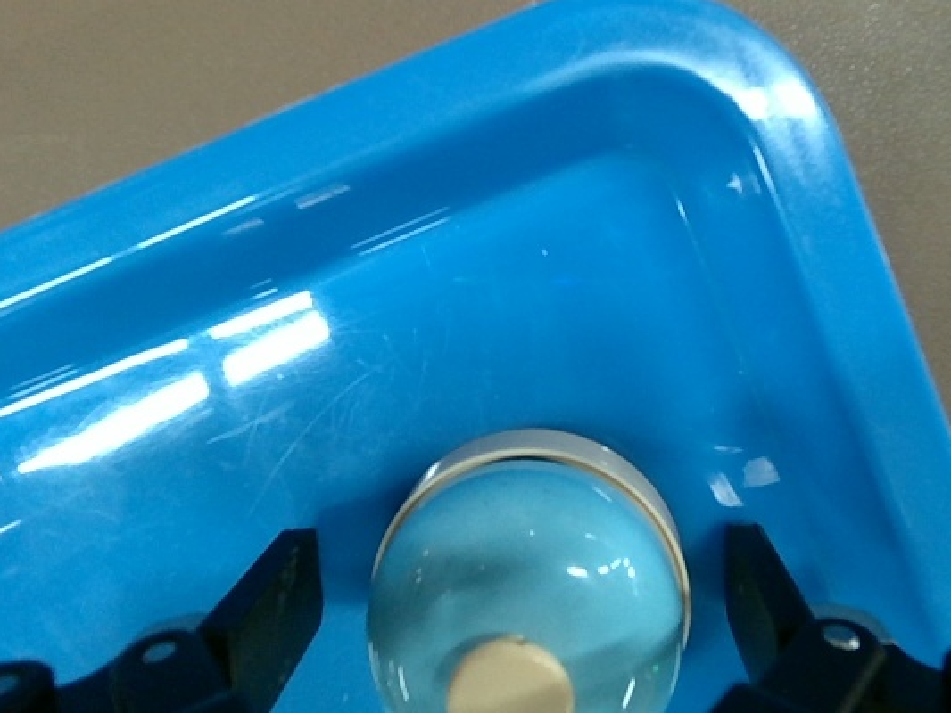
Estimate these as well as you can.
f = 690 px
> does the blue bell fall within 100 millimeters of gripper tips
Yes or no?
yes
